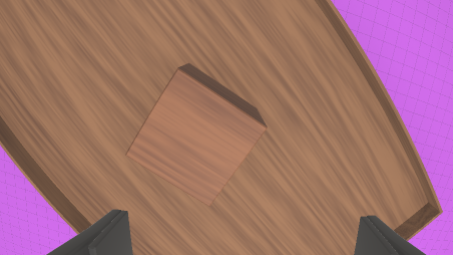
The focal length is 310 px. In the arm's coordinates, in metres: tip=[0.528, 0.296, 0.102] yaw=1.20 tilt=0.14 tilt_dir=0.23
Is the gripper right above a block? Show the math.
Block: at (196, 134)
Spot straight below the gripper: (234, 168)
Gap right in the image ≈ -0.018 m
Gap up in the image ≈ 0.032 m
Image right, in the arm's axes = (cos(yaw), sin(yaw)) = (cos(1.20), sin(1.20)) = (0.362, 0.932)
Image up, in the arm's axes = (-sin(yaw), cos(yaw)) = (-0.932, 0.362)
Move = gap right × image right + gap up × image up = -0.018 × (0.362, 0.932) + 0.032 × (-0.932, 0.362) = (-0.036, -0.005) m
Target = tip + move = (0.528, 0.296) + (-0.036, -0.005) = (0.492, 0.291) m
Length of the move = √((-0.036)² + (-0.005)²) = 0.036 m
Lined up (within 0.02 m)? 0.036 ≥ 0.02, so no
